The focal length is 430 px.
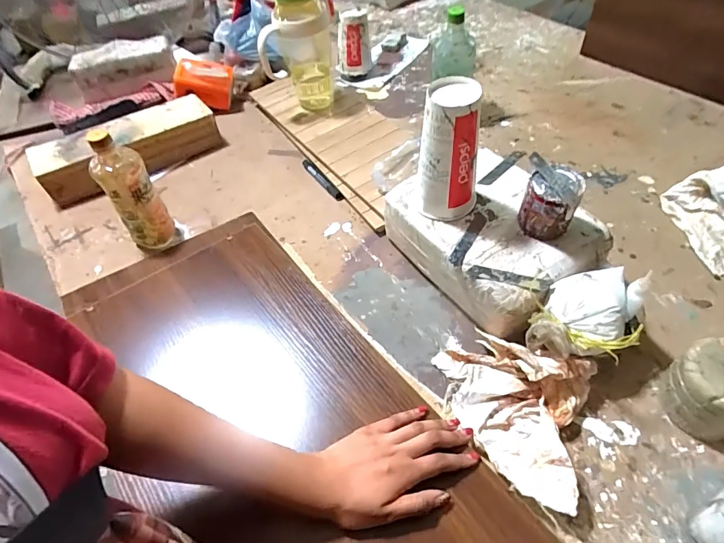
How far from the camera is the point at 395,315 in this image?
627 millimetres

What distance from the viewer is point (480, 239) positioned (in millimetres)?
572

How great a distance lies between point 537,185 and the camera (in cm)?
52.2

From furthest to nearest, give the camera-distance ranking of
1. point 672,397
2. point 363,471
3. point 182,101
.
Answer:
point 182,101
point 672,397
point 363,471

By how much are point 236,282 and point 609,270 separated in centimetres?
52.0

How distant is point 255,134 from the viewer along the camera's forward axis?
975 millimetres

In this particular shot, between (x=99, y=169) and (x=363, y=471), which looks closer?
(x=363, y=471)

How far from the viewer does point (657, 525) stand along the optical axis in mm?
445

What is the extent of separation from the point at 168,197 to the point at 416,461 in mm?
713

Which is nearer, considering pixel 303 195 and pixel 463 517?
pixel 463 517

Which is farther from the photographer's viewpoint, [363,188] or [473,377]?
[363,188]

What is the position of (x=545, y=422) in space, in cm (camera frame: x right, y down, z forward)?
(21.2, 17.5, 49.1)

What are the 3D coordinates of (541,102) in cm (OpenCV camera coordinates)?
(37.4, -35.2, 88.6)

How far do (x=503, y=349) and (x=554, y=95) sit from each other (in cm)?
66.9

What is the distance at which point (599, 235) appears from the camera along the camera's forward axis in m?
0.562

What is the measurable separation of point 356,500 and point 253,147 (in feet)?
2.549

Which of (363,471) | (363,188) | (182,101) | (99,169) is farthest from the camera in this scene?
(182,101)

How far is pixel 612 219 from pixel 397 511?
567mm

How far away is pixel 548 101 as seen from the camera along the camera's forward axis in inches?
35.89

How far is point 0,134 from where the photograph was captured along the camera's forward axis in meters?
1.025

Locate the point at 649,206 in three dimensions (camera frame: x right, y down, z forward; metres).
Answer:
(0.472, -0.106, 0.699)

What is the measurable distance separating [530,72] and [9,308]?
1.028 m

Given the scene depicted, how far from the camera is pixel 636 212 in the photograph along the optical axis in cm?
69.6
